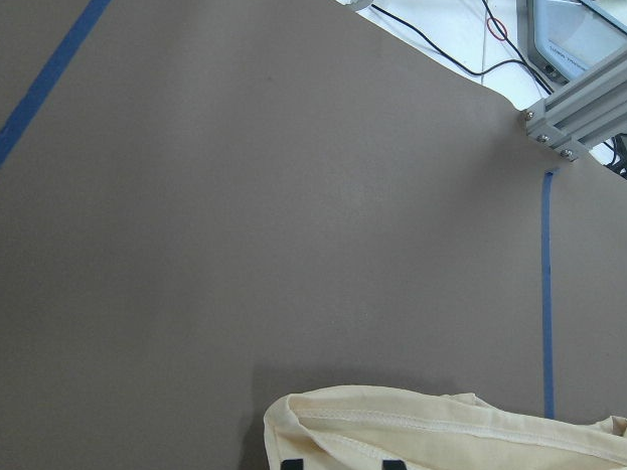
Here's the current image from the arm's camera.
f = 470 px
Operator: What is the depth separation between the point at (354, 207) and the point at (549, 267), the farther of the two? Use a full sentence.
Robot: Depth-wise, the point at (549, 267) exceeds the point at (354, 207) by 0.071 m.
Operator: At what distance from the camera does the point at (484, 145) appear? Use a full sentence.
Robot: The image puts the point at (484, 145) at a depth of 0.426 m.
Operator: The point at (282, 121): how much farther than the point at (45, 99)? Use a full sentence.
Robot: The camera's distance to the point at (282, 121) is greater than its distance to the point at (45, 99) by 0.069 m.
Operator: please estimate depth for the point at (458, 116)
Use a full sentence.
Robot: From where the picture was taken, the point at (458, 116) is about 0.426 m away.
Operator: What's the z-distance of the point at (333, 251) from the camera? Use a full sentence.
Robot: In this image, the depth of the point at (333, 251) is roughly 0.316 m.
Operator: Estimate, in the real 3D scene, the distance from the point at (458, 116) to the point at (333, 251). Use a full sentence.
Robot: The segment joining the point at (458, 116) and the point at (333, 251) has a length of 0.200 m.
